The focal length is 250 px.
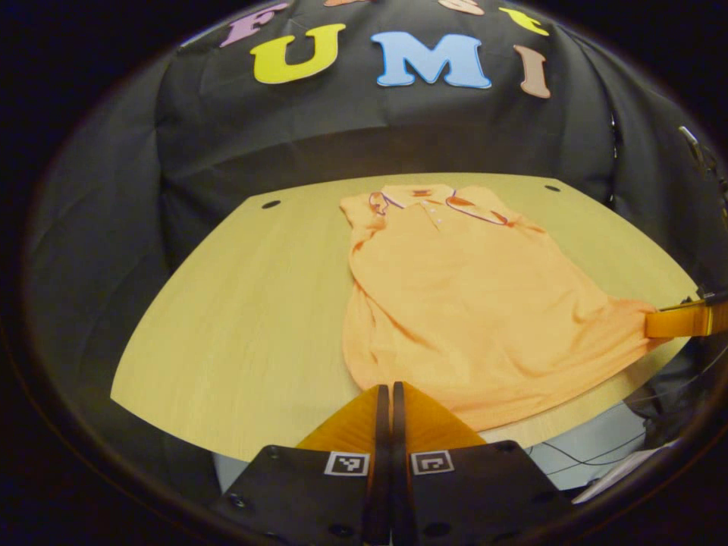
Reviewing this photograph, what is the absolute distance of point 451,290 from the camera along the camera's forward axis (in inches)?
10.77

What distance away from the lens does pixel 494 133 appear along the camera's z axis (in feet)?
1.926

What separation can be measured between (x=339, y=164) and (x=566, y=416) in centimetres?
85.4

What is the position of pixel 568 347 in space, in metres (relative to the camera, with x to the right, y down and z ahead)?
(0.209, 0.088, 0.172)

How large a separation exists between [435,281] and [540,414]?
0.699ft

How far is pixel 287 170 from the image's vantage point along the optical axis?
2.422 ft

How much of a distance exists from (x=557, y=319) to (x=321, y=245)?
0.373 meters

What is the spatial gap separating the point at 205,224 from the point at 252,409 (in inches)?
38.87

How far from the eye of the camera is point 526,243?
329 millimetres

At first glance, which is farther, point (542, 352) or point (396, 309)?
point (396, 309)

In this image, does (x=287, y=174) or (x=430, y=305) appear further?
(x=287, y=174)

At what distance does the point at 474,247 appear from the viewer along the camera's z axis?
339 mm

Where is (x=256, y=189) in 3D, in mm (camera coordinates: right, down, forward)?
(-403, -349, 787)

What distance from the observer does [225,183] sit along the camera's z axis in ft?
2.498

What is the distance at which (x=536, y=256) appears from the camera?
29.8 centimetres

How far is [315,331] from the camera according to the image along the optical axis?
0.851ft

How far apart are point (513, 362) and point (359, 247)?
0.283 m

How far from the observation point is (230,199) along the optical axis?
0.809 meters

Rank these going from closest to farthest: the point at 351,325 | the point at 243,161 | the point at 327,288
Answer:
the point at 351,325, the point at 327,288, the point at 243,161

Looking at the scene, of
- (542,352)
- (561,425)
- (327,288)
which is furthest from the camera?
(327,288)

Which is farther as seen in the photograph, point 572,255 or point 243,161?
point 243,161

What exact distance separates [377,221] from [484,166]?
0.543 metres

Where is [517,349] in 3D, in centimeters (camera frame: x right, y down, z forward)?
(14.7, 8.4, 19.0)
